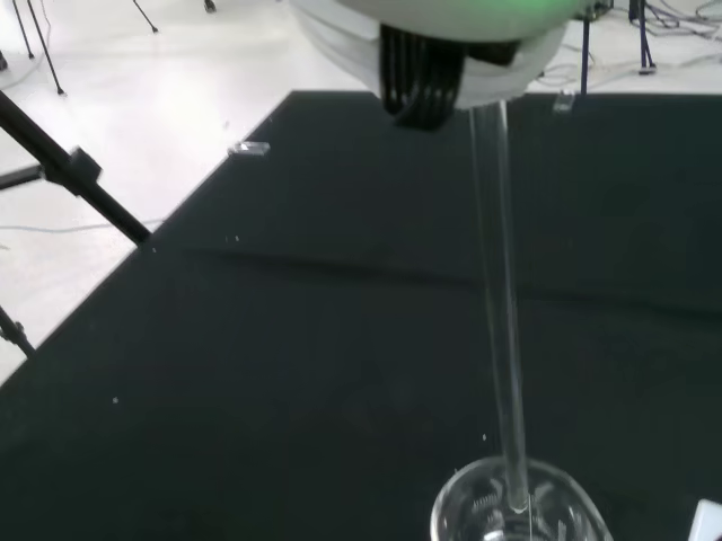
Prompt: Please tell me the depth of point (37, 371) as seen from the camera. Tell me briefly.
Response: 0.547 m, roughly.

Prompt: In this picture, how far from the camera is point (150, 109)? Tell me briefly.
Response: Roughly 2.727 m.

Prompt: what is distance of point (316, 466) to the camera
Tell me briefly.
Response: Roughly 0.437 m.

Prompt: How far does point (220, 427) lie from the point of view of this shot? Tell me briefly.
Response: Close to 0.473 m.

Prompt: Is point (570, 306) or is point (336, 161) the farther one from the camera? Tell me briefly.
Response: It's point (336, 161).

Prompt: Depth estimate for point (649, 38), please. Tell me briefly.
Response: The depth is 2.487 m.

